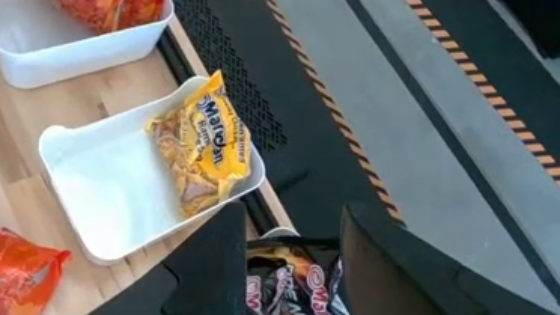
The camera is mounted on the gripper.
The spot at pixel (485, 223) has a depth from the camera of 185.6cm.
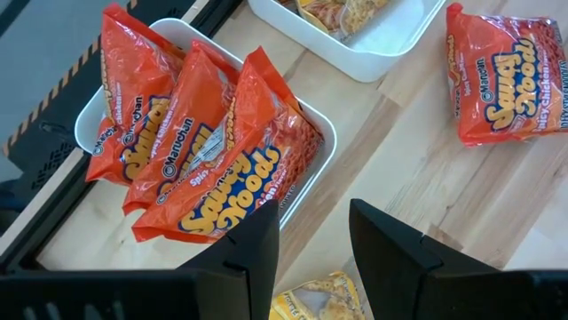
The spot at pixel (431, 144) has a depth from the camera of 31.2cm.
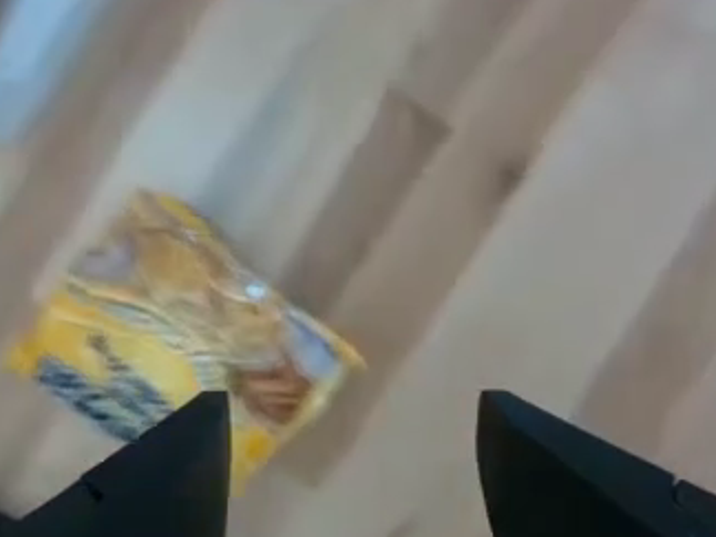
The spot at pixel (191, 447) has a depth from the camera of 8.2cm.
